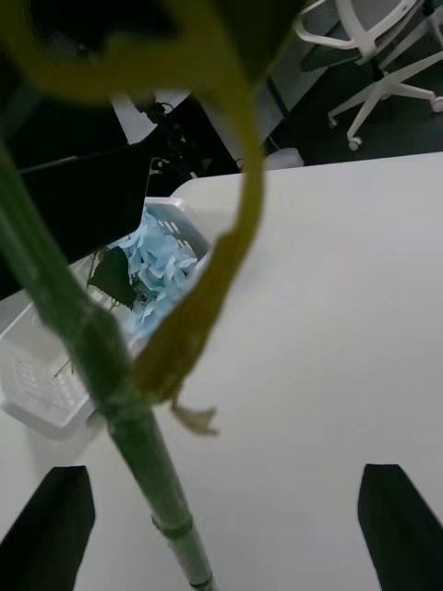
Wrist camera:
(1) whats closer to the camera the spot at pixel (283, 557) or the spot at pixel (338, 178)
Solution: spot at pixel (283, 557)
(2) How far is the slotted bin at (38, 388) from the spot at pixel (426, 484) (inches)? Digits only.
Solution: 20.3
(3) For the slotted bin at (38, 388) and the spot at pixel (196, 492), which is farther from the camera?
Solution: slotted bin at (38, 388)
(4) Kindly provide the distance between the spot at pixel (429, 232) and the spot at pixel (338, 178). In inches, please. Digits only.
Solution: 7.9
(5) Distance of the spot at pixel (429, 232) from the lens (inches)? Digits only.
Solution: 14.7
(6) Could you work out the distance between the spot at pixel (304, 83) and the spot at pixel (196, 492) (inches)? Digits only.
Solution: 119.0
